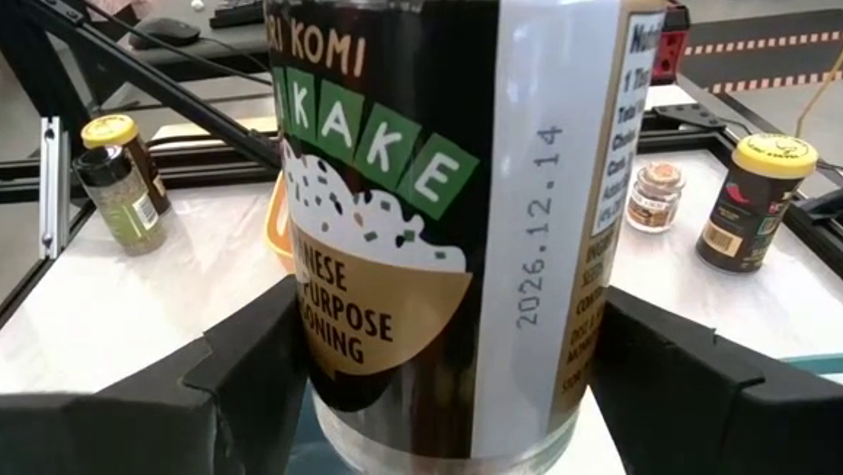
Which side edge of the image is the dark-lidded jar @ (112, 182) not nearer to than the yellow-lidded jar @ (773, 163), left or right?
Right
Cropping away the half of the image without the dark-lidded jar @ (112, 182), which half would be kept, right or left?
Left
